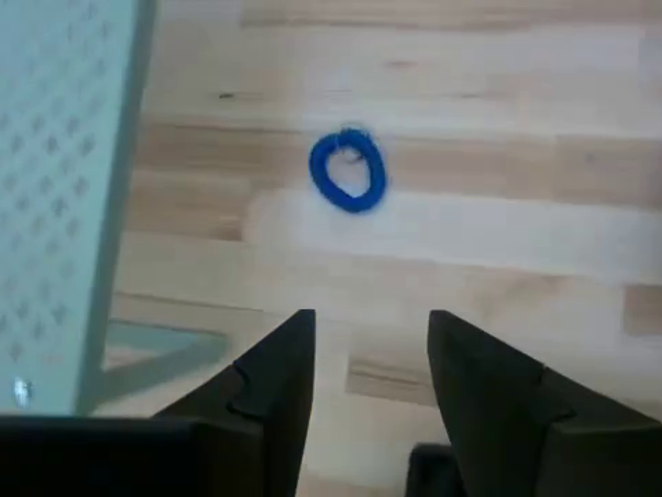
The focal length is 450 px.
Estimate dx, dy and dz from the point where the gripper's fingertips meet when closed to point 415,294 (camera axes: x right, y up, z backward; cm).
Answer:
(4.3, -1.0, -17.4)

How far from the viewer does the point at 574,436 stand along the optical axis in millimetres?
54

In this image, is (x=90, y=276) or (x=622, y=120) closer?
(x=90, y=276)

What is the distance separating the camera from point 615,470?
0.046 m

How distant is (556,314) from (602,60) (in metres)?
0.163

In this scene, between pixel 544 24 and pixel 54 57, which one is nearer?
pixel 54 57

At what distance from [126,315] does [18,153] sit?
159 mm

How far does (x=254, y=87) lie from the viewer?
0.318 m

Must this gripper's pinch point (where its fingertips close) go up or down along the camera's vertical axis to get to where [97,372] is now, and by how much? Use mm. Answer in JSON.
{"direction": "down", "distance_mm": 29}

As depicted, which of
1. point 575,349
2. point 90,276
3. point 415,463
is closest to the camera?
point 90,276

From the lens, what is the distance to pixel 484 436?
0.076 m

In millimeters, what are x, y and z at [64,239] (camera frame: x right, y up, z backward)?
(-103, 3, -172)

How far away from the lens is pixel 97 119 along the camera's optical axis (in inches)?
6.94

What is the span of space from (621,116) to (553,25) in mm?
73

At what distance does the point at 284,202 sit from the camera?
30.4cm

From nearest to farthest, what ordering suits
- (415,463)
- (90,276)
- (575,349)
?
(90,276) < (415,463) < (575,349)

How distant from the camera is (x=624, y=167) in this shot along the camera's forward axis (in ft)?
0.891

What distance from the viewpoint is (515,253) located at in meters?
0.276

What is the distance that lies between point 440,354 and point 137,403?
0.274 metres

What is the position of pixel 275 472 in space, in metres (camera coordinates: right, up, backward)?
(-0.008, -0.032, -0.064)

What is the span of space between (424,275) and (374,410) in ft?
0.295

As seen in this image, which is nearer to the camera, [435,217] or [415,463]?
[415,463]

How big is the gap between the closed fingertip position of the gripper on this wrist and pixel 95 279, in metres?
0.116

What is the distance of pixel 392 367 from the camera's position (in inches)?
11.03

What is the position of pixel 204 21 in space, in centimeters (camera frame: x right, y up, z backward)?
(-9.4, 16.9, -33.2)

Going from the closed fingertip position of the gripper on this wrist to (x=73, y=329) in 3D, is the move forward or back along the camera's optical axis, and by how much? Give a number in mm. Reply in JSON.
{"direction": "forward", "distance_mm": 58}

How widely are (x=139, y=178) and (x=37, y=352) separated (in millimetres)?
183
